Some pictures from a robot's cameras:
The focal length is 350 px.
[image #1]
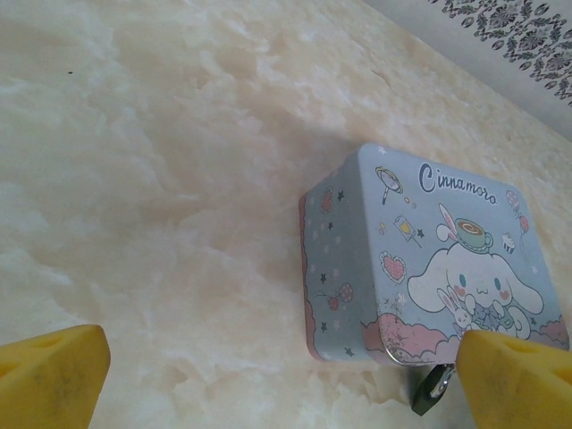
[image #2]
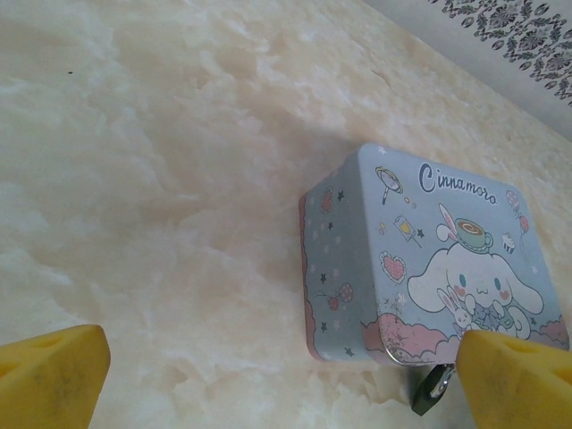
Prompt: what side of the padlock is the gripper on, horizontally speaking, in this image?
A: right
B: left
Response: B: left

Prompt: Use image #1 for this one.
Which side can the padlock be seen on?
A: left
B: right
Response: B: right

